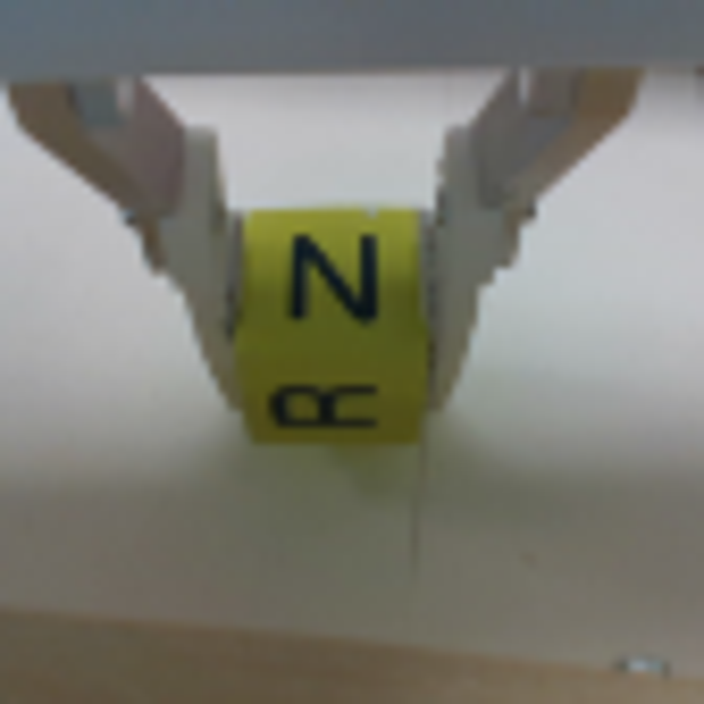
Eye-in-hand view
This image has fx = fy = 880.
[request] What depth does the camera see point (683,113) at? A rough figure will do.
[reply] That's 26 centimeters.
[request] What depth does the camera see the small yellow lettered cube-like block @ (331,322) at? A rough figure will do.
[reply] That's 18 centimeters.
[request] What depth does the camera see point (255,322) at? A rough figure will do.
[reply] That's 18 centimeters.
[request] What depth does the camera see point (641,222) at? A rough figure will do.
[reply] That's 23 centimeters.
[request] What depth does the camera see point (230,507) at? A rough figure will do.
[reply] That's 19 centimeters.
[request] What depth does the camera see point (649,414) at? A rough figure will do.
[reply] That's 20 centimeters.
